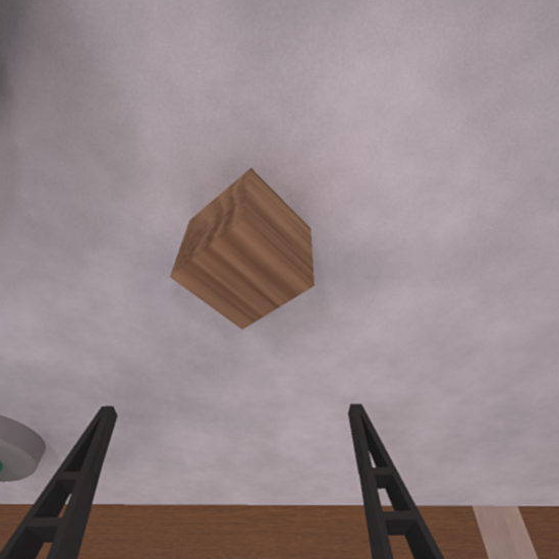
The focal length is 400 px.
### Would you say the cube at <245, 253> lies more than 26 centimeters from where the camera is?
No.

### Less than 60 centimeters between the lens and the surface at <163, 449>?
Yes.

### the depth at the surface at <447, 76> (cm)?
About 14.9 centimeters.

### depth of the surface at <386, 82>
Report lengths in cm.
About 15.1 centimeters.

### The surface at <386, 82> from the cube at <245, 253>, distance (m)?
About 0.082 meters.

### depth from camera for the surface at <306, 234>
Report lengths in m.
About 0.186 meters.

